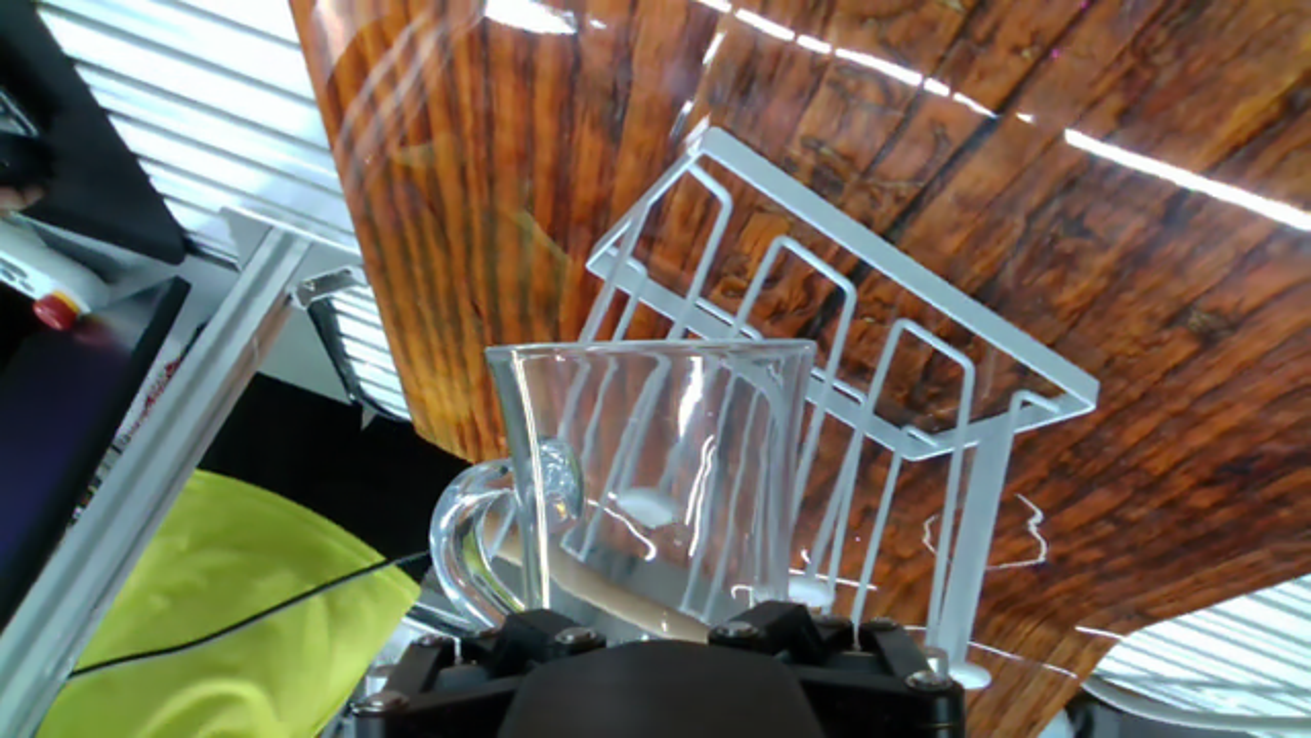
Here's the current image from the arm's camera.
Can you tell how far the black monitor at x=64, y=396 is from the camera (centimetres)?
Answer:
Roughly 64.8cm from the viewpoint.
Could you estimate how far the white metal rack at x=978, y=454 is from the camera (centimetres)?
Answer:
Estimated at 51.1cm.
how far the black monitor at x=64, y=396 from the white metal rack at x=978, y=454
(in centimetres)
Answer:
60.8cm or so.
